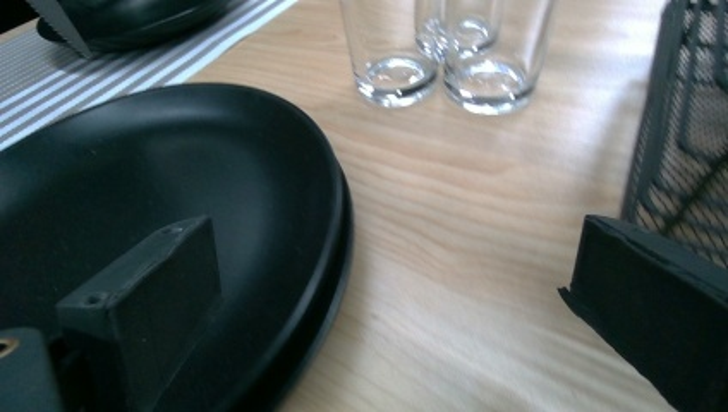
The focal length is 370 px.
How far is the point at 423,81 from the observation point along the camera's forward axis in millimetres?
238

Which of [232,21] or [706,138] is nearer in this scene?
[706,138]

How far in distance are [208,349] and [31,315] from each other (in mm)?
100

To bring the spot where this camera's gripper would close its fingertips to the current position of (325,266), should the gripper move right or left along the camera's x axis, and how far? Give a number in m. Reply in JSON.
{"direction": "left", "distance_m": 0.022}

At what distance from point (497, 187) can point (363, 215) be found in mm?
70

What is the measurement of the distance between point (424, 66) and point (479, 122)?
0.160 feet

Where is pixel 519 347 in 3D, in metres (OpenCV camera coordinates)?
(0.059, 0.054, 0.140)

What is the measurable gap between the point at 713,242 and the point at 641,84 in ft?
0.398

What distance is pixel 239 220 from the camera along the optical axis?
7.34 inches

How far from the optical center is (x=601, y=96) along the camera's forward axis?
0.741 ft

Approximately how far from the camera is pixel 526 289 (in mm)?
155

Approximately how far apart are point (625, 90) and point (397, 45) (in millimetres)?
144

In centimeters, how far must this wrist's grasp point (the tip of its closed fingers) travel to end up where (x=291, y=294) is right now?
4.6

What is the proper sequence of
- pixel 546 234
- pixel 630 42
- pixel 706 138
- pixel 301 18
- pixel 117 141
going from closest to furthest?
1. pixel 546 234
2. pixel 706 138
3. pixel 117 141
4. pixel 630 42
5. pixel 301 18

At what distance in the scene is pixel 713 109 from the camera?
20.6 cm

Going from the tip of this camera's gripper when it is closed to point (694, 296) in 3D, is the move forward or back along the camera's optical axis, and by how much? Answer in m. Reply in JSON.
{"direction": "back", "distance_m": 0.054}

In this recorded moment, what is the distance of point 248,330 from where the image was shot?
13.4cm

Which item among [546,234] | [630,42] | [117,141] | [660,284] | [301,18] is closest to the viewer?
[660,284]

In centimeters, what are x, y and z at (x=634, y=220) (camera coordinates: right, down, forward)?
(9.1, 0.5, 12.4)

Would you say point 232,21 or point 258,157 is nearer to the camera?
point 258,157

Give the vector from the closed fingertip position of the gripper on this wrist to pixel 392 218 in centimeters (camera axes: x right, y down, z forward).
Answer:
(0.6, 0.0, 7.6)

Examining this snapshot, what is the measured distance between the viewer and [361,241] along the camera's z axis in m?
0.182

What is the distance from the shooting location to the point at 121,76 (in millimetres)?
331

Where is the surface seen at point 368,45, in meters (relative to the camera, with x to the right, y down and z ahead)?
(0.003, -0.094, 0.218)

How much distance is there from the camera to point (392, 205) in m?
0.194

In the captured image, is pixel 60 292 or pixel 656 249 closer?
pixel 656 249

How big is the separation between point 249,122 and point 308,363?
0.141m
